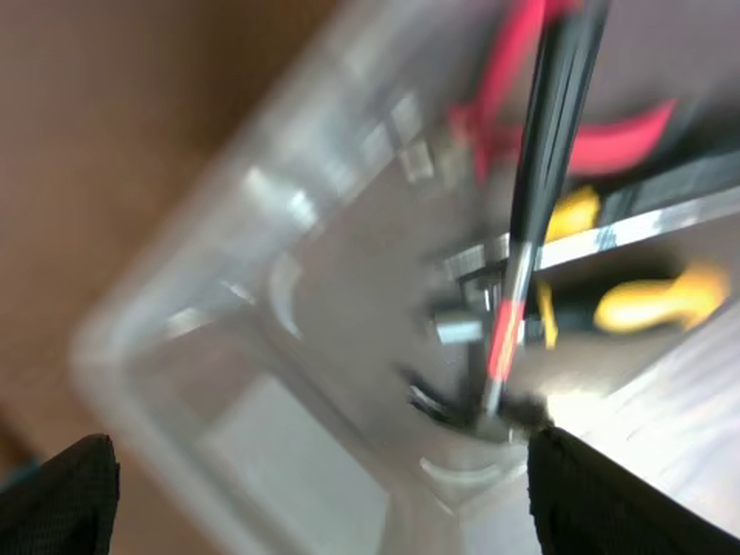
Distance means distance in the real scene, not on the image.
Can you measure the spot at pixel [520, 309] to the spot at pixel [486, 358]? No need to be exact. Reply in plain English. 0.04 m or so.
Check if the spot at pixel [30, 500] is closer to camera than the spot at pixel [662, 258]. Return a boolean. true
What's the distance from my viewpoint to the spot at pixel [255, 222]? No need to be exact. Reply in plain English. 0.24 m or so.
